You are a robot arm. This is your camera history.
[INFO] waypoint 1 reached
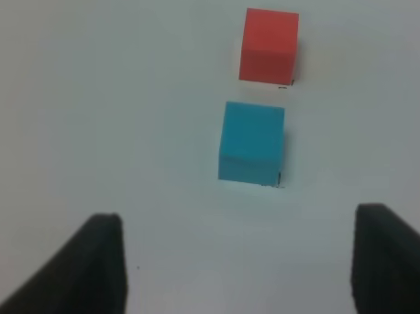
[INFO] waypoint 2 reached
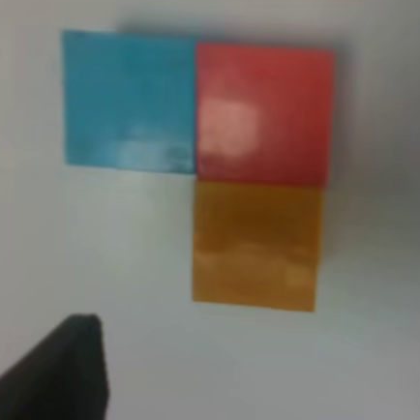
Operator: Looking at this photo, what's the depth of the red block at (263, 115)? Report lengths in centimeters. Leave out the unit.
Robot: 18
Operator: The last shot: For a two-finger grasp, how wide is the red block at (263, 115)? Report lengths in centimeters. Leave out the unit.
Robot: 4
